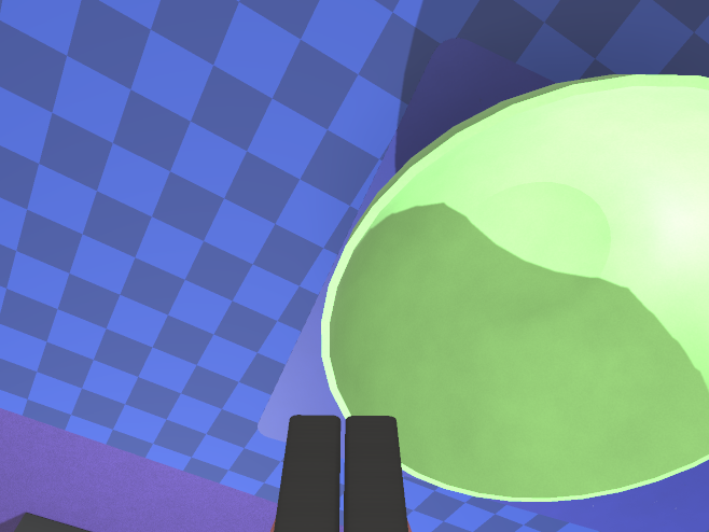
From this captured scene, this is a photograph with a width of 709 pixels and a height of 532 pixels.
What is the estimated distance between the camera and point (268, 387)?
286 millimetres

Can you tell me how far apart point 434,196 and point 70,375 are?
0.231 m

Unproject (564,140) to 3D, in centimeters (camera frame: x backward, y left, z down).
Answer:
(-19.6, -8.4, -5.0)

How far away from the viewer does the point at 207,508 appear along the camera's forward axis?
68.61 inches

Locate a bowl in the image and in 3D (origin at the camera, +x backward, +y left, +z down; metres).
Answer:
(553, 292), at (-0.244, -0.099, 0.013)

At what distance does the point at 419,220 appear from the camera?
0.706ft

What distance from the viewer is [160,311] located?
258 mm

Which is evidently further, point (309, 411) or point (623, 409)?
point (309, 411)

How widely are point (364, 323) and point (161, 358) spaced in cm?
12.9

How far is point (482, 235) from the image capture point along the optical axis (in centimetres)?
22.8

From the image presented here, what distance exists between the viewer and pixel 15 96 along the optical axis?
0.657 feet

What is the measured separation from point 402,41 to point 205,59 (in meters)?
0.078

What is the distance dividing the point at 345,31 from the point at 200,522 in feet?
6.484

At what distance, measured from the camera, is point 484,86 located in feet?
0.645

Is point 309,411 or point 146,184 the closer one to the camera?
point 146,184

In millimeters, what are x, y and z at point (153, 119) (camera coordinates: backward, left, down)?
(-205, 85, -62)

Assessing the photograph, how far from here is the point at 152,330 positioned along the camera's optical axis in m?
0.265
